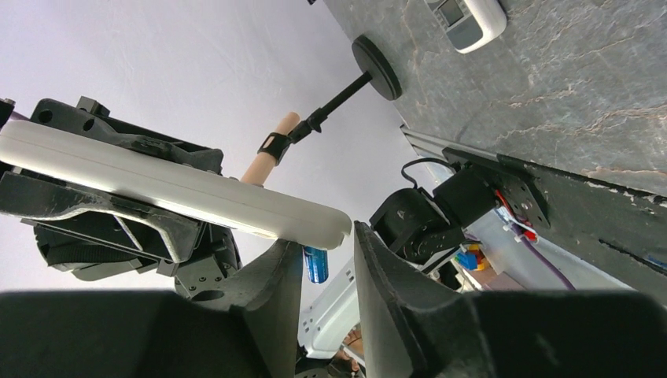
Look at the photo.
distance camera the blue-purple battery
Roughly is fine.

About 153 millimetres

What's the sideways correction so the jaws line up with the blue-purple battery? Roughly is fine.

5 millimetres left

